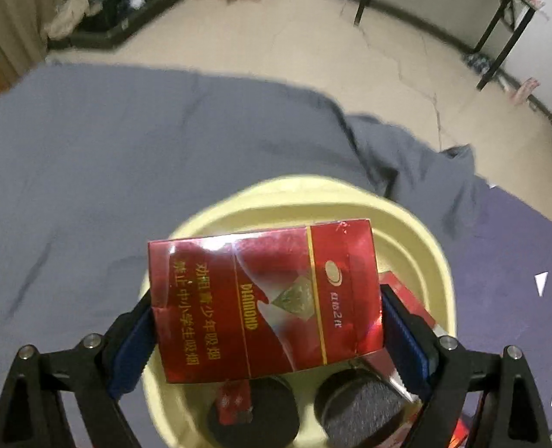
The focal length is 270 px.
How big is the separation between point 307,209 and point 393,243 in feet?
0.24

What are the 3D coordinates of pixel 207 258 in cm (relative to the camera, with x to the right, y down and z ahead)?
(-2.5, 1.2, 9.4)

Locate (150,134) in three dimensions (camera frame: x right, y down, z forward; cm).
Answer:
(-12.3, -8.8, 23.0)

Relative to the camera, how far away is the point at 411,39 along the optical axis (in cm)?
105.6

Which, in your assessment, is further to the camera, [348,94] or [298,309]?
[348,94]

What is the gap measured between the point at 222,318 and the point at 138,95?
0.876 feet

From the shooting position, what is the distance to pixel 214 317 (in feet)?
0.30

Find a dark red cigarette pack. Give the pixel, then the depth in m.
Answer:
[263,301], 0.093 m

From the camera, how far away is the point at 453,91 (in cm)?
94.5

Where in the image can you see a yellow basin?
(294, 189)

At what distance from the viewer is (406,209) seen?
0.21 metres

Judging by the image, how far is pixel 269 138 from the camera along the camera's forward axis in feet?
0.78

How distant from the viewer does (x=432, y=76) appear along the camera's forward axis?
95.7 centimetres

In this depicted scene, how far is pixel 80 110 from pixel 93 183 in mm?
109

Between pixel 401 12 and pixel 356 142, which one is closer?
pixel 356 142

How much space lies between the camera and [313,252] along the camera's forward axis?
0.322 ft

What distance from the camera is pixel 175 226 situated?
0.21m

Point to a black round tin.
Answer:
(267, 426)

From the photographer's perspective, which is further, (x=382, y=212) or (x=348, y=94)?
(x=348, y=94)

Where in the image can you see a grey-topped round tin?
(363, 413)

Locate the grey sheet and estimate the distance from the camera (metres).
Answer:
(99,172), 0.213 metres

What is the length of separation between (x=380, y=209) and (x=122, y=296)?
0.704ft
